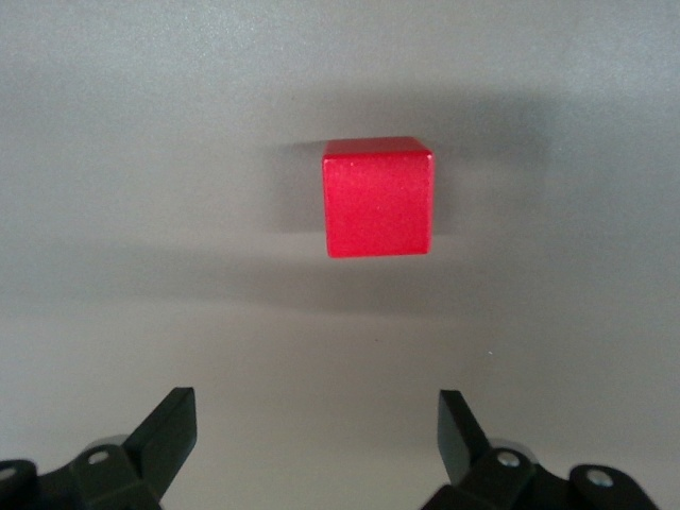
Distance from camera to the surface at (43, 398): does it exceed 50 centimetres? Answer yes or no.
No
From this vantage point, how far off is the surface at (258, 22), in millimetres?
201 millimetres
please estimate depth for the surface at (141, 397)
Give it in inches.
11.7 inches
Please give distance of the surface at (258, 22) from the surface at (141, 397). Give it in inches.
10.2 inches
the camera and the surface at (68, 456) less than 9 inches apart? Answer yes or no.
No
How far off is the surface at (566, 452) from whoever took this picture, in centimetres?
31.5 centimetres
